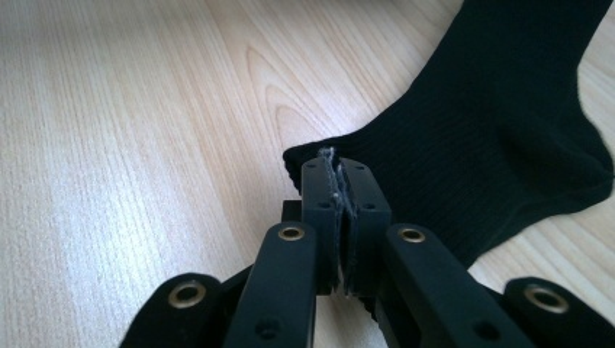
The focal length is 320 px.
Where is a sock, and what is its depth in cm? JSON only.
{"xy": [483, 152], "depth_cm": 16.1}
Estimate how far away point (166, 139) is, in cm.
14.8
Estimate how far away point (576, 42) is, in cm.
21.6
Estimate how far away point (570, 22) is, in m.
0.22
